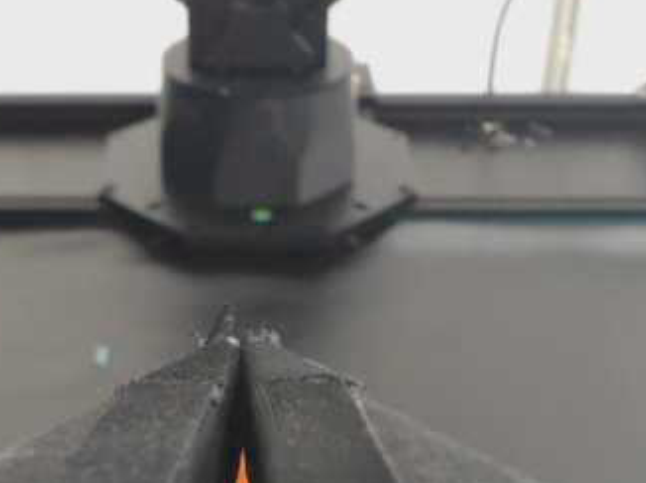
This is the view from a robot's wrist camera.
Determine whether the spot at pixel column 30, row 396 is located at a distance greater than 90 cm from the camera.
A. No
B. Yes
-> A
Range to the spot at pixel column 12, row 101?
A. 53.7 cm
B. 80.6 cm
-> B
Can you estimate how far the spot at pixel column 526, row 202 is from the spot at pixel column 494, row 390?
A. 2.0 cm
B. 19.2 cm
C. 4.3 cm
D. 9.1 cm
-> B
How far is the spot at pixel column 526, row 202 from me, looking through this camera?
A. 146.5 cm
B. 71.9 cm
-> B
